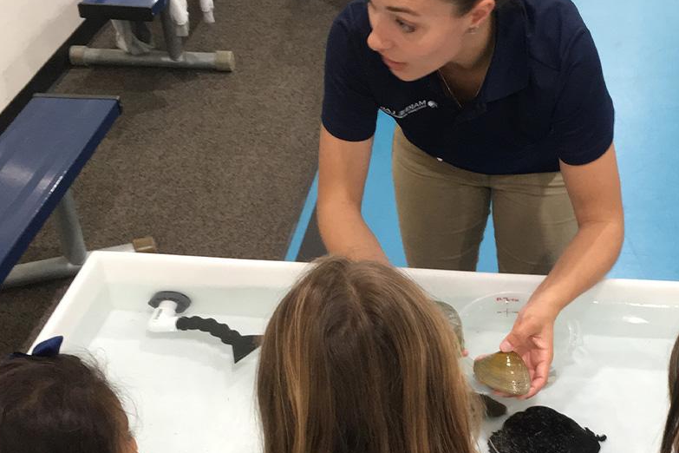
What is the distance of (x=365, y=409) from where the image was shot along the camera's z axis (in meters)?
0.86

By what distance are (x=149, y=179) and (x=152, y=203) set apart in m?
0.15

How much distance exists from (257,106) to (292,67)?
326 millimetres

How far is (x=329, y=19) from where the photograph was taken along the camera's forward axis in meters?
3.97

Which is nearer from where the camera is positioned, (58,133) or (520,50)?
(520,50)

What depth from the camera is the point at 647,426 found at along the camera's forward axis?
1.33 metres

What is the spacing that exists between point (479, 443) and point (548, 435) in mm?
105

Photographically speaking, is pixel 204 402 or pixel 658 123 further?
pixel 658 123

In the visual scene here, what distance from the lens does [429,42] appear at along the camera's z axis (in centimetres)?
128

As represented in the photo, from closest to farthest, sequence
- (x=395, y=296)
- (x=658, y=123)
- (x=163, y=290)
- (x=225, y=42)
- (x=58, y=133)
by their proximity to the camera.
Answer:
(x=395, y=296), (x=163, y=290), (x=58, y=133), (x=658, y=123), (x=225, y=42)

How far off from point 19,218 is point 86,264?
681mm

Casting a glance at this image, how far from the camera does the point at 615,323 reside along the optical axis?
1.49m

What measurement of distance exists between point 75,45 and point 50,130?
4.61 ft

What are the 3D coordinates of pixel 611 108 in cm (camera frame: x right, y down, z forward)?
(47, -20, 146)

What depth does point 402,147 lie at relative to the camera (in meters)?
1.78

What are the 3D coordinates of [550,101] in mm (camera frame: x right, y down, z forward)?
(347, -206, 1398)

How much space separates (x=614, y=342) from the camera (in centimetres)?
147

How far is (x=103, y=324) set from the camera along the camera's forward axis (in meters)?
1.54

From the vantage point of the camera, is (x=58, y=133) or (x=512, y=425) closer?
(x=512, y=425)

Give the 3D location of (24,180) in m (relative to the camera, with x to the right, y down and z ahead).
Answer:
(-0.83, -0.12, 2.28)

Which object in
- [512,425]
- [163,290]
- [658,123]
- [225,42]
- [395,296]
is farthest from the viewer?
[225,42]

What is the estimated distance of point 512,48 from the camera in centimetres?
138

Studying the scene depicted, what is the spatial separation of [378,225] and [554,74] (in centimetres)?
148
